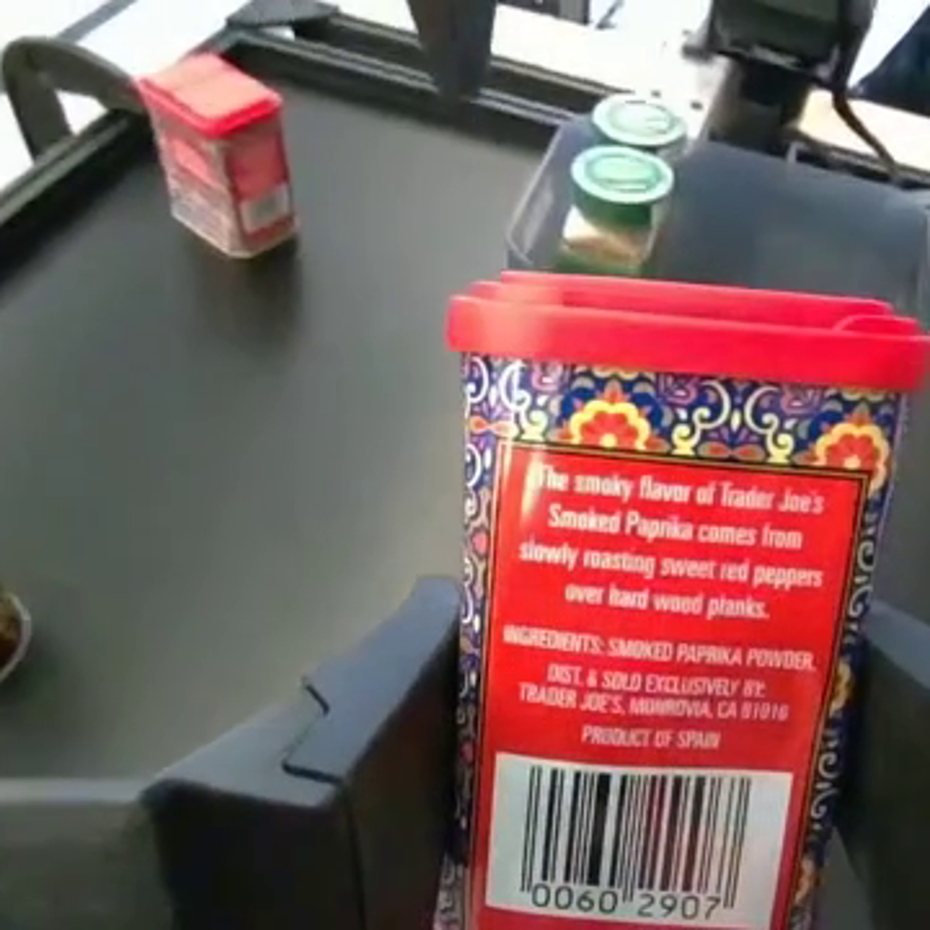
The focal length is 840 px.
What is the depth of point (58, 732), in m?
0.34
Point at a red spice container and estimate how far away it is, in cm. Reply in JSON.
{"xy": [213, 107], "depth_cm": 45.8}
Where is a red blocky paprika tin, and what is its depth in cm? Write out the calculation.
Location: (688, 409)
Edge pixels: (462, 600), (865, 608)
Size in pixels = sqrt((865 - 462)^2 + (608 - 600)^2) = 403 px
True size: about 3.8 cm
Distance = focal length * true size / size in pixels = 840 * 3.8 / 403 = 7.9 cm
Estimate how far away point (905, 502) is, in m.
0.48
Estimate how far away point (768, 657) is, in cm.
8.0
